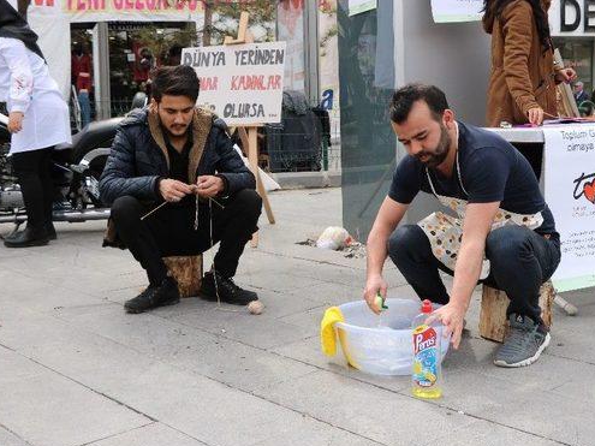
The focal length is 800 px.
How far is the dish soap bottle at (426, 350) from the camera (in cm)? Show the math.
Edges: (427, 300), (426, 399)
Actual size ≈ 34.8 cm
Size in pixels = sqrt((427 - 426)^2 + (399 - 300)^2) = 99 px
Distance = focal length * actual size / size in pixels = 800 * 34.8 / 99 = 281.2 cm
